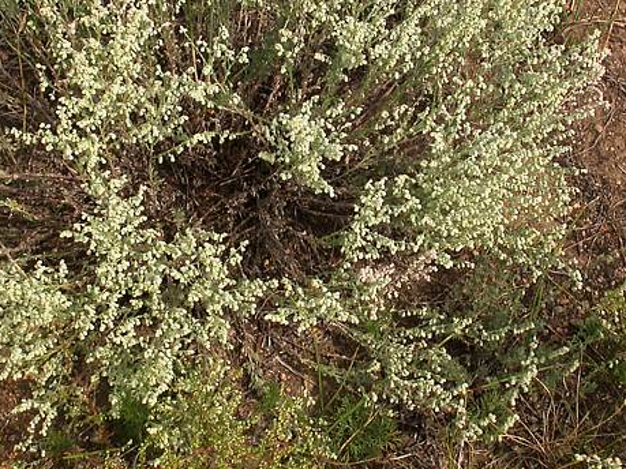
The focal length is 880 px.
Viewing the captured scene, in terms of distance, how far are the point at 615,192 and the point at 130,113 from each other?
182cm

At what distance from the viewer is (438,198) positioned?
107 inches

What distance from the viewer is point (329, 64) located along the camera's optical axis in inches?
121

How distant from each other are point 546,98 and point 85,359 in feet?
5.65

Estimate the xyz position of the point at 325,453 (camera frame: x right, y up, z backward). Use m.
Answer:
(0.04, -0.66, -2.72)

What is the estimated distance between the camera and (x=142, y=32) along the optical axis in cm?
264

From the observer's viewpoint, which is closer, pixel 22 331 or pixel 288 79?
pixel 22 331

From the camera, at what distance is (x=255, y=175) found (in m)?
2.99

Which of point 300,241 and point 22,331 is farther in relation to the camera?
point 300,241

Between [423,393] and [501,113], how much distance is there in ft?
3.00

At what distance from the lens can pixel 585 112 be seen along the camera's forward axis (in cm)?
293

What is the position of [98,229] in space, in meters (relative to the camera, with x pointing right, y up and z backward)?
(-0.63, 0.01, -2.56)

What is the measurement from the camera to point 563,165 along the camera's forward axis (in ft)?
10.9

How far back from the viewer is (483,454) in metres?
2.94

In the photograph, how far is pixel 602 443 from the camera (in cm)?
297

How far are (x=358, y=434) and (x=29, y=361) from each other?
41.2 inches

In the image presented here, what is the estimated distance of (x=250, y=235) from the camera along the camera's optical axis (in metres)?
2.98

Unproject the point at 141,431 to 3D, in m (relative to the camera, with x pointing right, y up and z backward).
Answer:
(-0.53, -0.60, -2.71)

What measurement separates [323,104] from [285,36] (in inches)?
10.1

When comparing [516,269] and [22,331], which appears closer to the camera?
[22,331]

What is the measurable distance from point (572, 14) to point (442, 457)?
1.80 meters
